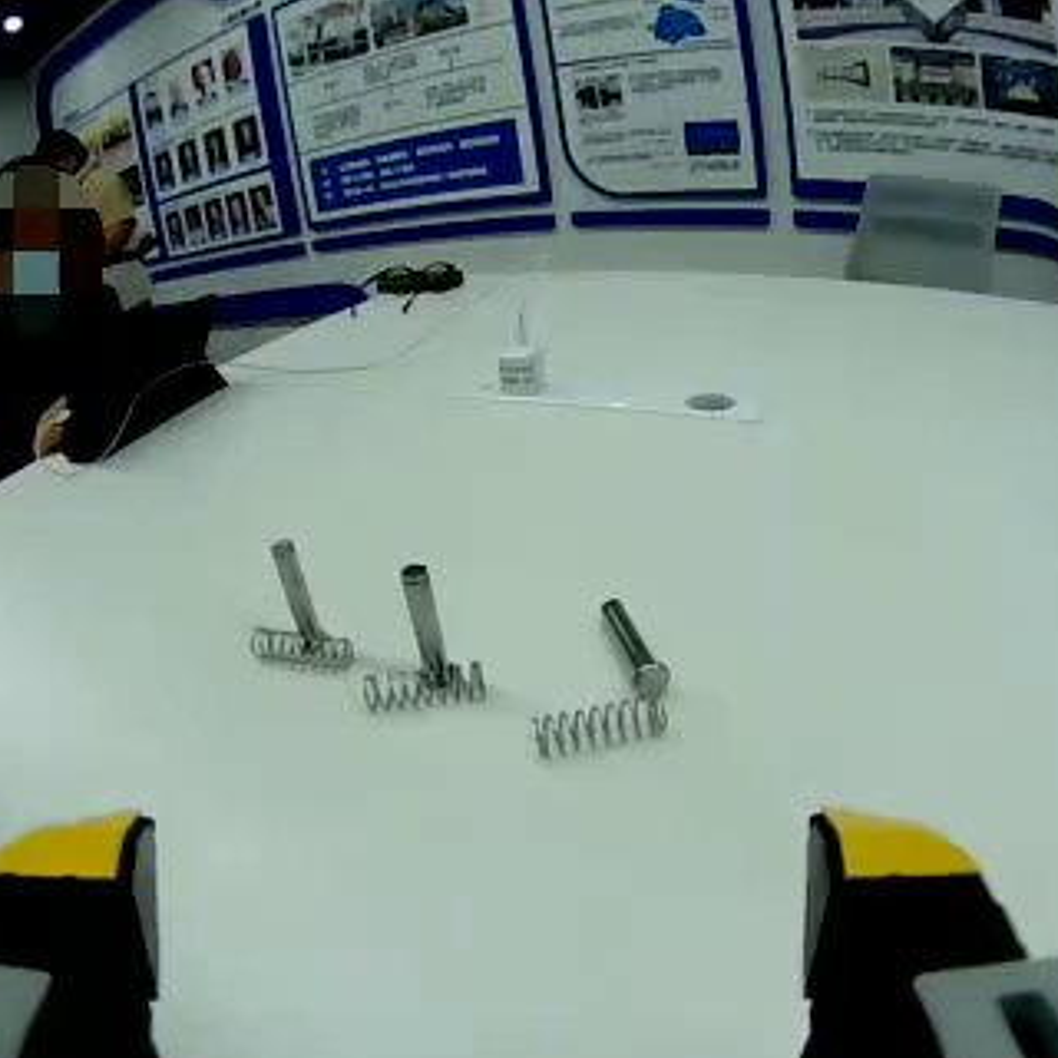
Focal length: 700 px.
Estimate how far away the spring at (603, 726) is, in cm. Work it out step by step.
Actual span ≈ 5.3 cm
Endpoints: (533, 740), (666, 714)
Apparent span = √((666 - 533)² + (740 - 714)²) = 136 px
Distance = focal length · actual span / apparent span = 700 · 5.3 / 136 = 27.3 cm
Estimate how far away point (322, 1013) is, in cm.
16.6
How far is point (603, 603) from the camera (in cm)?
33.9
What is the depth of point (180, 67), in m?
2.789
